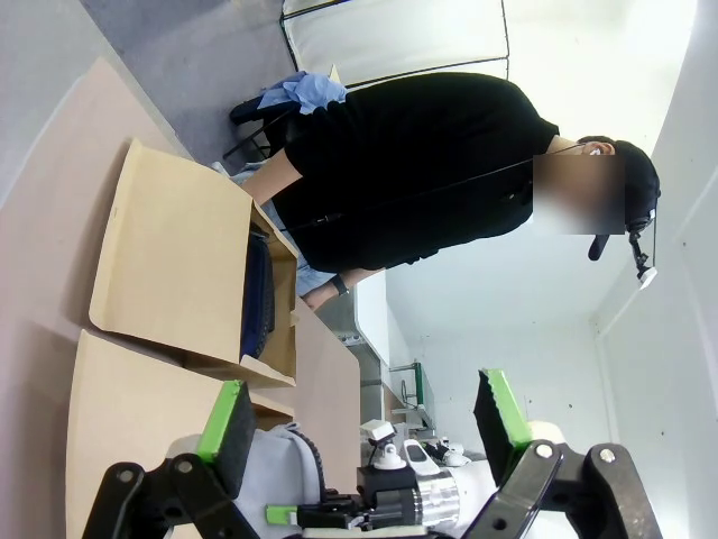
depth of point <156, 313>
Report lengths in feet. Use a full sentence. Point <156, 313> has a depth from the camera of 1.3 ft.
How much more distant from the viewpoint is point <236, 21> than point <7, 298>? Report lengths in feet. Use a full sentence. The distance from the camera to point <236, 21> minus the distance to point <7, 298> comes out to 6.2 ft.
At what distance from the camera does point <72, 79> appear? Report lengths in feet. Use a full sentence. Point <72, 79> has a depth from the camera of 1.1 ft.
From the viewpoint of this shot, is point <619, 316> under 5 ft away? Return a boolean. False
